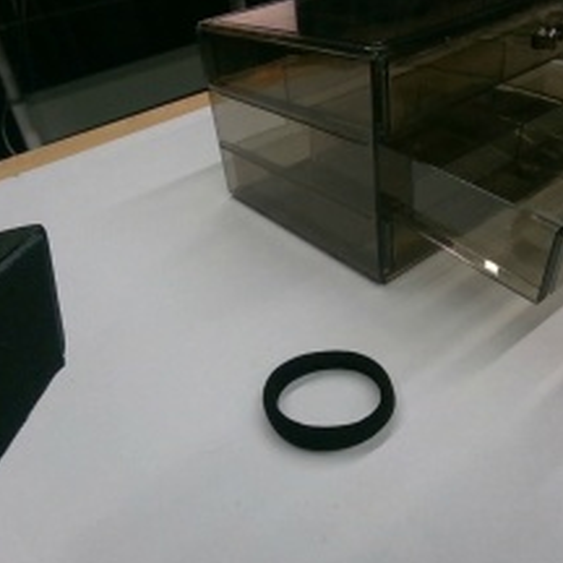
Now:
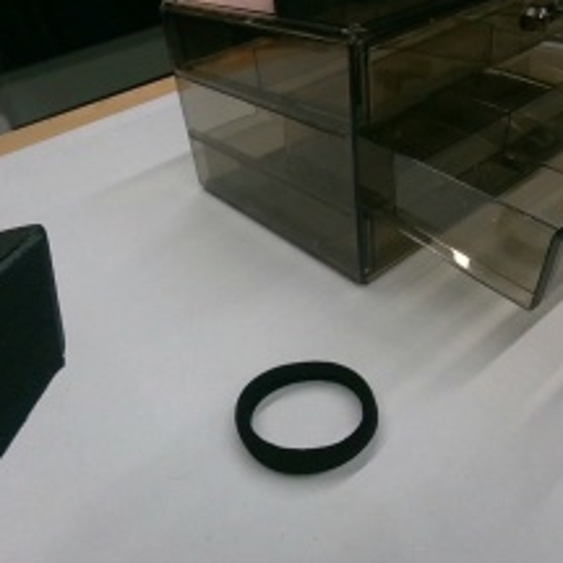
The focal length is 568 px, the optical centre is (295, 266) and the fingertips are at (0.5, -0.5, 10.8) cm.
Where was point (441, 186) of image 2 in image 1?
[458, 191]
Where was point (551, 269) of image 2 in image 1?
[555, 264]
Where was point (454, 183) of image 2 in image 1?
[471, 189]
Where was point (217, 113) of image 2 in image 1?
[248, 125]
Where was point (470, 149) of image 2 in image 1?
[484, 159]
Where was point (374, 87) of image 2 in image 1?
[394, 101]
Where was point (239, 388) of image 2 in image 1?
[265, 375]
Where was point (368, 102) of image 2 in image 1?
[389, 114]
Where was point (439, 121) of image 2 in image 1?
[456, 134]
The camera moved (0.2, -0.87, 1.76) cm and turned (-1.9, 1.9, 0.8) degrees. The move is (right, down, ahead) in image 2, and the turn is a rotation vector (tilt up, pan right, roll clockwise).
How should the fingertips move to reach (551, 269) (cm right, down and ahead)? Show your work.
Same point in image 1: (555, 264)
Lens distortion: small
Without the rotation = (555, 264) rotated by (1.9, -1.9, -0.8) degrees = (533, 242)
Disparity in y = 242 − 269 = -27 px
Pixels from centre = 242 − 266 = -24 px
Depth = (focal length × move down − pixels from centre × move ahead) / disparity = (568 × (-0.87) − (-24) × 1.76) / (-27) = (-494.16 − (-42.24)) / (-27) = -451.92 / (-27) = 16.7 cm
Right of the camera = (x − centre x) × depth / focal length = (551 − 295) × 16.7 / 568 = 7.5 cm
Down from the camera = (y − centre y) × depth / focal length = (269 − 266) × 16.7 / 568 = 0.1 cm
Offset = (right, down, depth) − fingertips = (7.5, 0.1, 16.7) − (0.5, -0.5, 10.8) = (7.0, 0.6, 5.9) cm
Between the fingers? no
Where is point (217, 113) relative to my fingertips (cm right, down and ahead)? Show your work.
Same point in image 1: (248, 125)
Lens distortion: small
Without the rotation = (248, 125) rotated by (1.9, -1.9, -0.8) degrees = (226, 105)
Disparity in x = 226 − 217 = 9 px, too small to triangulate
Depth by eye ≈ 27.1 cm
Right of the camera = (x − centre x) × depth / focal length = (217 − 295) × 27.1 / 568 = -3.7 cm
Down from the camera = (y − centre y) × depth / focal length = (113 − 266) × 27.1 / 568 = -7.3 cm
Offset = (right, down, depth) − fingertips = (-3.7, -7.3, 27.1) − (0.5, -0.5, 10.8) = (-4.2, -6.8, 16.3) cm
Between the fingers? no
